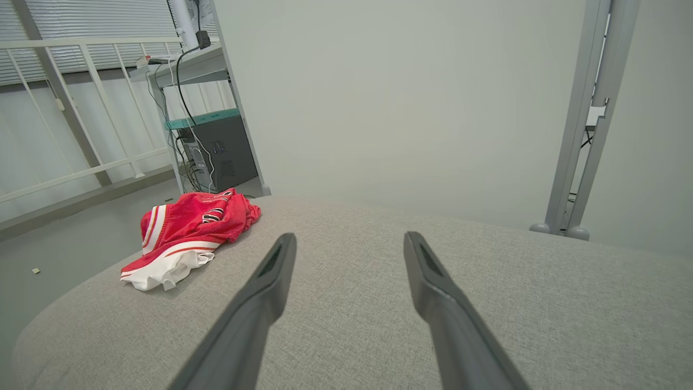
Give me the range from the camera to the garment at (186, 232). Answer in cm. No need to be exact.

38 centimetres.

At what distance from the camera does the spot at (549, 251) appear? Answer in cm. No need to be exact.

31 centimetres.

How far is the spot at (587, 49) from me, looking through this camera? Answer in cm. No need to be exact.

43 centimetres.

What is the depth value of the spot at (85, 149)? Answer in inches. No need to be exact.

56 inches.

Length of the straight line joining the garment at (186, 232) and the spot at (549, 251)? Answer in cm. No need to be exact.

48 centimetres.

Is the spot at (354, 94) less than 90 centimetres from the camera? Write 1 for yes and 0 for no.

1

